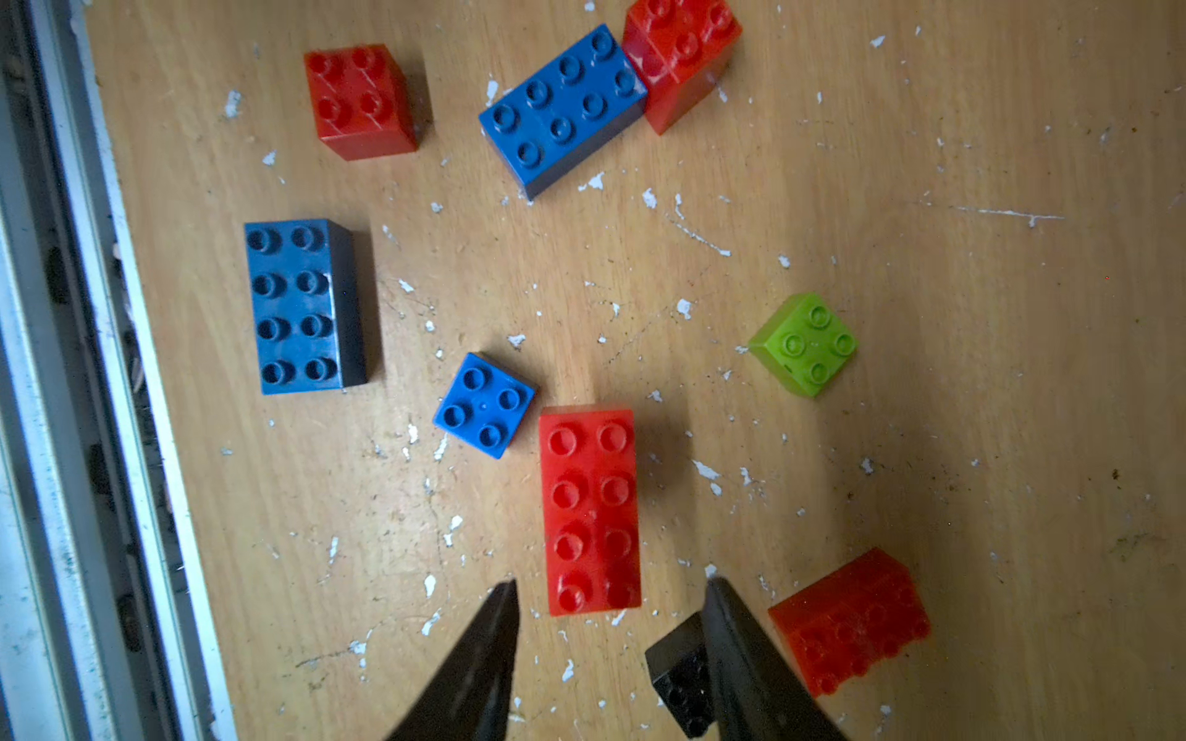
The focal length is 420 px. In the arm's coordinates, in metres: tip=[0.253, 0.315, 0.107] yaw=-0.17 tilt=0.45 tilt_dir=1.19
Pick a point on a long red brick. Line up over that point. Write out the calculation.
Long red brick: pixel (590, 509)
Spot straight below the gripper: (591, 532)
Gap right in the picture ≈ 0.000 m
Gap up in the picture ≈ 0.007 m
Picture right, in the arm's axes = (cos(yaw), sin(yaw)) = (cos(-0.17), sin(-0.17)) = (0.986, -0.169)
Picture up, in the arm's axes = (-sin(yaw), cos(yaw)) = (0.169, 0.986)
Move = gap right · picture right + gap up · picture up = 0.000 · (0.986, -0.169) + 0.007 · (0.169, 0.986) = (0.001, 0.007) m
New position = tip + move = (0.253, 0.315) + (0.001, 0.007) = (0.254, 0.322) m
Distance to move = √(0.001² + 0.007²) = 0.007 m
Lined up already (within 0.02 m)? 0.007 < 0.02, so yes
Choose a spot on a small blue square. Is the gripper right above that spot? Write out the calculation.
Small blue square: pixel (485, 404)
Spot straight below the gripper: (591, 532)
Gap right in the picture ≈ -0.040 m
Gap up in the picture ≈ 0.035 m
Picture right, in the arm's axes = (cos(yaw), sin(yaw)) = (cos(-0.17), sin(-0.17)) = (0.986, -0.169)
Picture up, in the arm's axes = (-sin(yaw), cos(yaw)) = (0.169, 0.986)
Move = gap right · picture right + gap up · picture up = -0.040 · (0.986, -0.169) + 0.035 · (0.169, 0.986) = (-0.034, 0.041) m
New position = tip + move = (0.253, 0.315) + (-0.034, 0.041) = (0.219, 0.356) m
Distance to move = √((-0.034)² + 0.041²) = 0.053 m
Lined up (within 0.02 m)? 0.053 ≥ 0.02, so no
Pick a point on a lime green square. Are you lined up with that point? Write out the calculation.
Lime green square: pixel (805, 344)
Spot straight below the gripper: (591, 532)
Gap right in the picture ≈ 0.092 m
Gap up in the picture ≈ 0.058 m
Picture right, in the arm's axes = (cos(yaw), sin(yaw)) = (cos(-0.17), sin(-0.17)) = (0.986, -0.169)
Picture up, in the arm's axes = (-sin(yaw), cos(yaw)) = (0.169, 0.986)
Move = gap right · picture right + gap up · picture up = 0.092 · (0.986, -0.169) + 0.058 · (0.169, 0.986) = (0.101, 0.042) m
New position = tip + move = (0.253, 0.315) + (0.101, 0.042) = (0.354, 0.357) m
Distance to move = √(0.101² + 0.042²) = 0.109 m
Lined up (within 0.02 m)? 0.109 ≥ 0.02, so no
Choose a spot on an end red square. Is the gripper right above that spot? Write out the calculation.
End red square: pixel (679, 58)
Spot straight below the gripper: (591, 532)
Gap right in the picture ≈ 0.032 m
Gap up in the picture ≈ 0.154 m
Picture right, in the arm's axes = (cos(yaw), sin(yaw)) = (cos(-0.17), sin(-0.17)) = (0.986, -0.169)
Picture up, in the arm's axes = (-sin(yaw), cos(yaw)) = (0.169, 0.986)
Move = gap right · picture right + gap up · picture up = 0.032 · (0.986, -0.169) + 0.154 · (0.169, 0.986) = (0.058, 0.146) m
New position = tip + move = (0.253, 0.315) + (0.058, 0.146) = (0.311, 0.461) m
Distance to move = √(0.058² + 0.146²) = 0.157 m
Lined up (within 0.02 m)? 0.157 ≥ 0.02, so no
